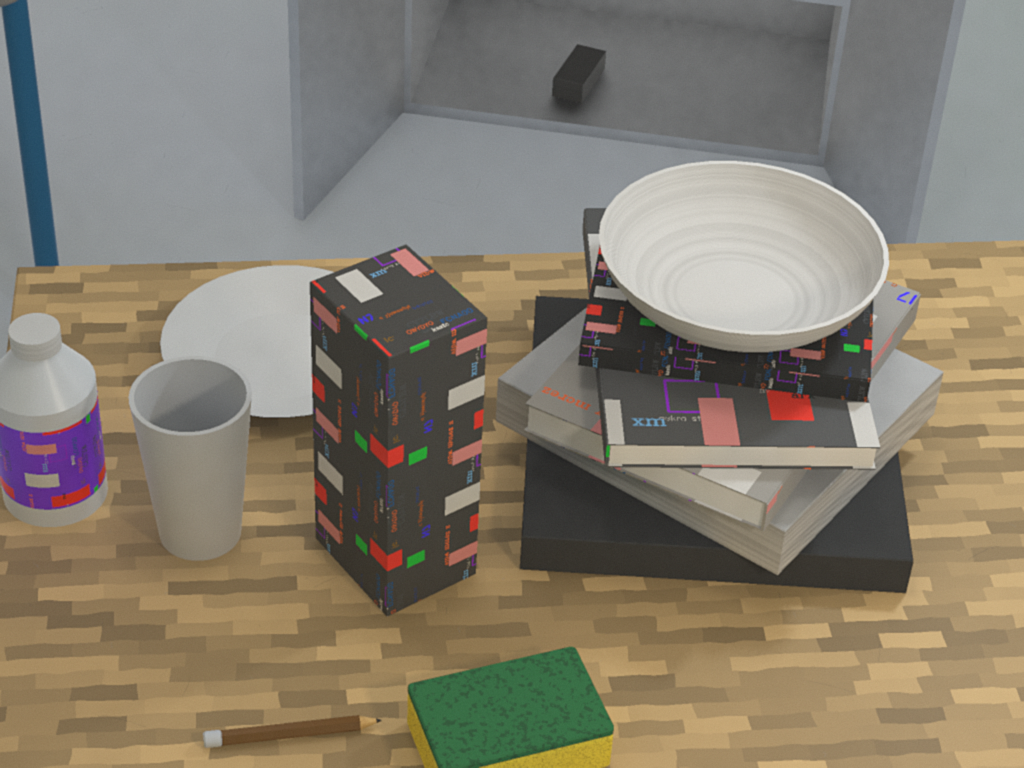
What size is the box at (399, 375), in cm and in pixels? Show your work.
Real size ≈ 22.1 cm
Endpoints: (397, 247), (405, 607)
Size in the image = √((405 − 397)² + (607 − 247)²) = 360 px
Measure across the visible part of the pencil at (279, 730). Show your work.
Real size ≈ 10.0 cm
Endpoints: (204, 739), (381, 720)
Size in the image = √((381 − 204)² + (739 − 720)²) = 178 px
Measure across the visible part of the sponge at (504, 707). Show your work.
Real size ≈ 11.0 cm
Endpoints: (407, 707), (604, 707)
Size in the image = 604 − 407 = 197 px
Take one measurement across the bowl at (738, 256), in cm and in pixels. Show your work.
Real size ≈ 17.3 cm
Endpoints: (603, 256), (888, 256)
Size in the image = 888 − 603 = 285 px
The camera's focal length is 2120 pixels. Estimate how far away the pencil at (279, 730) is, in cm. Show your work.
Depth = focal length × real size ÷ size in the image = 2120 × 10.0 ÷ 178 = 119.1 cm
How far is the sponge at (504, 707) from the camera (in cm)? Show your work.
Depth = focal length × real size ÷ size in the image = 2120 × 11.0 ÷ 197 = 118.4 cm
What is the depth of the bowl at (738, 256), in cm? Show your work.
Depth = focal length × real size ÷ size in the image = 2120 × 17.3 ÷ 285 = 128.7 cm
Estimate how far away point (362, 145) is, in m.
2.764
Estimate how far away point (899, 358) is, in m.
1.372
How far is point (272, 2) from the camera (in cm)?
307.0
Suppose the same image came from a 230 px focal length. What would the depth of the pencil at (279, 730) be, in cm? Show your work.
Depth = focal length × real size ÷ size in the image = 230 × 10.0 ÷ 178 = 12.9 cm
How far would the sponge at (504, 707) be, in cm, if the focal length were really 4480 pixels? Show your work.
Depth = focal length × real size ÷ size in the image = 4480 × 11.0 ÷ 197 = 250.2 cm
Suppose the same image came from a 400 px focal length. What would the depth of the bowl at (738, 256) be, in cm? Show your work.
Depth = focal length × real size ÷ size in the image = 400 × 17.3 ÷ 285 = 24.3 cm
